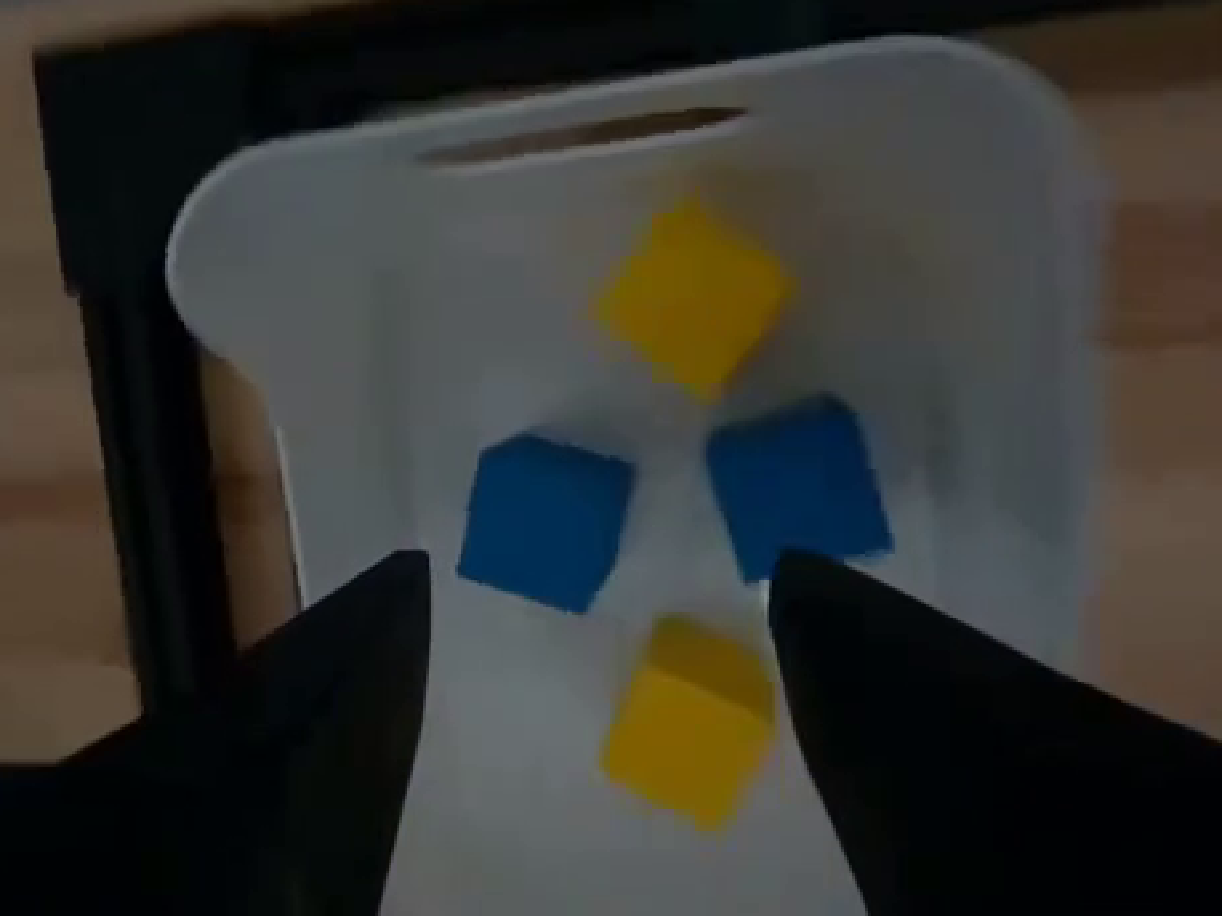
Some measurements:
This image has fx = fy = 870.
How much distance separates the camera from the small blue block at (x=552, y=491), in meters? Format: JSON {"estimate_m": 0.193}
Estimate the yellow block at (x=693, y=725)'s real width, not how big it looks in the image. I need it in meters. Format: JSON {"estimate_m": 0.031}
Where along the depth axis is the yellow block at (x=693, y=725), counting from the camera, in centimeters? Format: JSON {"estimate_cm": 18.6}
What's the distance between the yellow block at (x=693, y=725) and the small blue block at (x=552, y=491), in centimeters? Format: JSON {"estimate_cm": 5.9}
